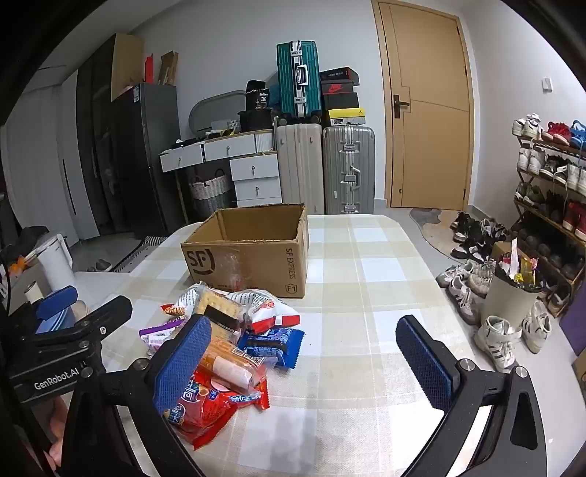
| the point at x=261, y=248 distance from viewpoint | 32.7 cm. |
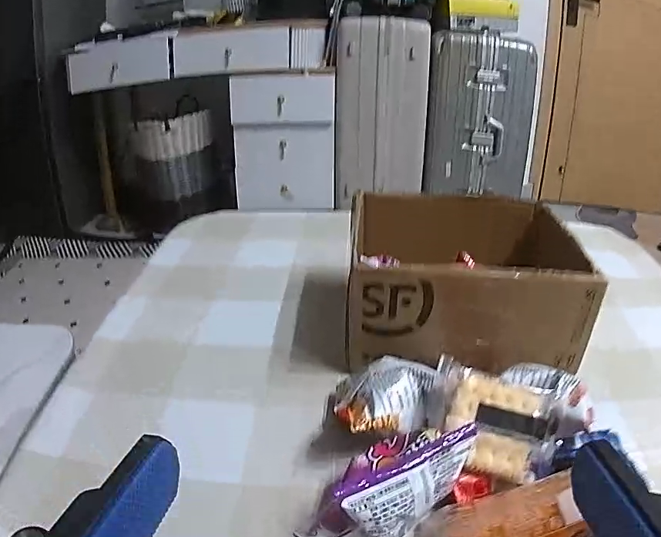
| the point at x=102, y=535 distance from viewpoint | 6.7 cm. |
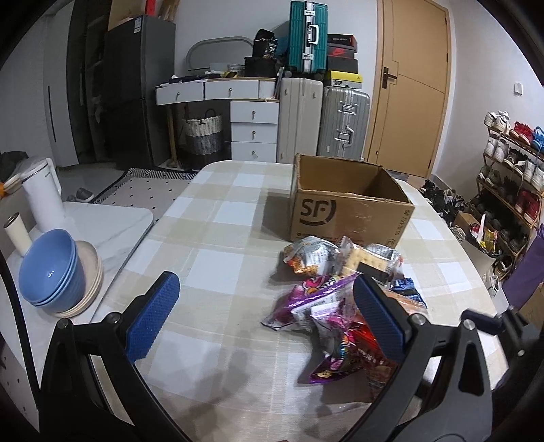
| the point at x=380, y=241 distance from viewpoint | 33.9 cm. |
